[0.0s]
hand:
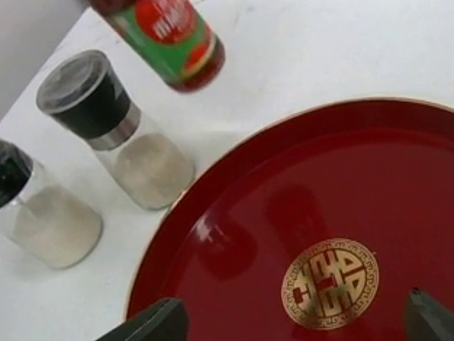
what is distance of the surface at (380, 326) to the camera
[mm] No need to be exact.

343 mm.

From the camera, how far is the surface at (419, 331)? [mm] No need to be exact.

120 mm.

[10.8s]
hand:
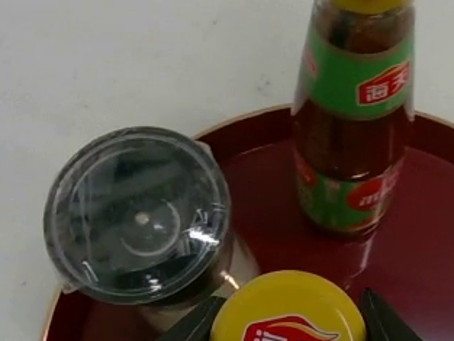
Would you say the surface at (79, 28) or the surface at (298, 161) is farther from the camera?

The surface at (79, 28).

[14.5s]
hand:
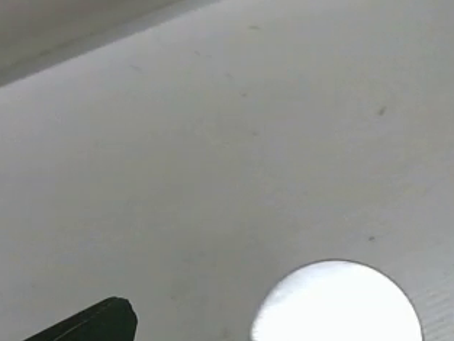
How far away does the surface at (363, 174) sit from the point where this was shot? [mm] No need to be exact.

363 mm.

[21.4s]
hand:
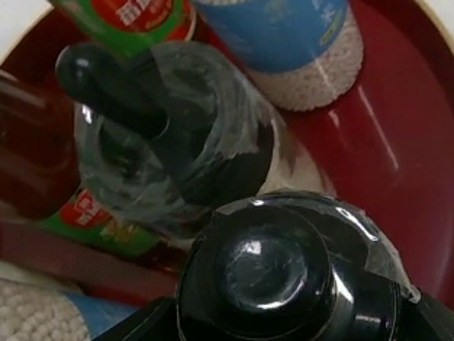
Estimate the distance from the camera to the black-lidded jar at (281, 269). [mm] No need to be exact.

105 mm.

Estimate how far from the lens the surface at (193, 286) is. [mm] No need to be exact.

117 mm.

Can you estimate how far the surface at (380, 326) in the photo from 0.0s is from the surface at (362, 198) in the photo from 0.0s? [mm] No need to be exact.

106 mm.

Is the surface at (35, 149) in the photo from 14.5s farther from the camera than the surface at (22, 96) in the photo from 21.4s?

Yes.

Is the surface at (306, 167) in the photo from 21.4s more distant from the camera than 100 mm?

Yes.

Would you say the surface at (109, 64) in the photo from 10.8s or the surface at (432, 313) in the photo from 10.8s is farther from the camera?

The surface at (109, 64) in the photo from 10.8s.

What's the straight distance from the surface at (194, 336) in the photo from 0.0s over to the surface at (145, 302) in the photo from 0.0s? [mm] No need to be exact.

50 mm.

